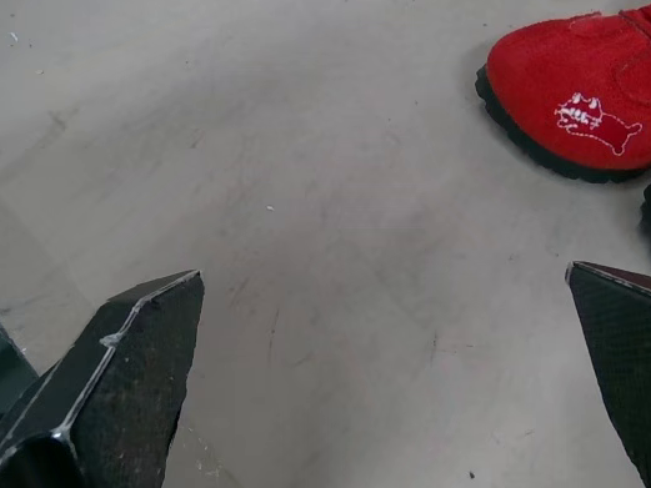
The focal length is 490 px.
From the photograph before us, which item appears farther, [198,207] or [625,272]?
[198,207]

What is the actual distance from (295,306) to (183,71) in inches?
4.29

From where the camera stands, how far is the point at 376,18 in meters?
0.213

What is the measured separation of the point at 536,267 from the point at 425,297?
0.039m

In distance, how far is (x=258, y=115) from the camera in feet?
0.611

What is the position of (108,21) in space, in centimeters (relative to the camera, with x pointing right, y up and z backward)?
(-9.2, 9.4, -20.7)

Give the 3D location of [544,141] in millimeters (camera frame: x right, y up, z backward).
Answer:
(81, 38, -178)

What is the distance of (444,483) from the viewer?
12.9cm

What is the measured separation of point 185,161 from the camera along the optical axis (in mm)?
176

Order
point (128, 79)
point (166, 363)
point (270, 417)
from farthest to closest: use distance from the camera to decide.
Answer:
point (128, 79), point (270, 417), point (166, 363)

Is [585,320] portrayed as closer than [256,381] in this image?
Yes

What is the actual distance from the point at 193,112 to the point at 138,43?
4.6 cm

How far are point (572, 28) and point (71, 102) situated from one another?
7.55 inches

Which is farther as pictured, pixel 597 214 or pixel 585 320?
pixel 597 214

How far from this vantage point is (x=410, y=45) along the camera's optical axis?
0.205 metres

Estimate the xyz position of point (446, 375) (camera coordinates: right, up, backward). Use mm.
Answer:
(35, -38, -143)

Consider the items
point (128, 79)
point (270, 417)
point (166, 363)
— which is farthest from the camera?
point (128, 79)

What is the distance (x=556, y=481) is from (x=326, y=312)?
0.078 m

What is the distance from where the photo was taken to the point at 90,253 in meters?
0.159

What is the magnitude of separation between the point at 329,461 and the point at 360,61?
15.1 cm

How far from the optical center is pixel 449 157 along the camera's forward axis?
17.9cm

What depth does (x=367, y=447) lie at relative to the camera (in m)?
0.133

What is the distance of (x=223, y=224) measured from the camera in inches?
6.48
